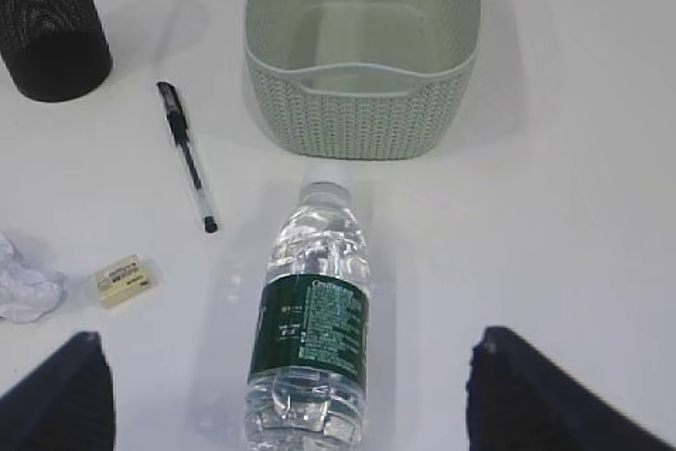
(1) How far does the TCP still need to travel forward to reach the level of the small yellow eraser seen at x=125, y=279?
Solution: about 27.4 cm
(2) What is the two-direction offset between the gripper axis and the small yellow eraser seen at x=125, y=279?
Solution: left by 9.5 cm / down by 14.6 cm
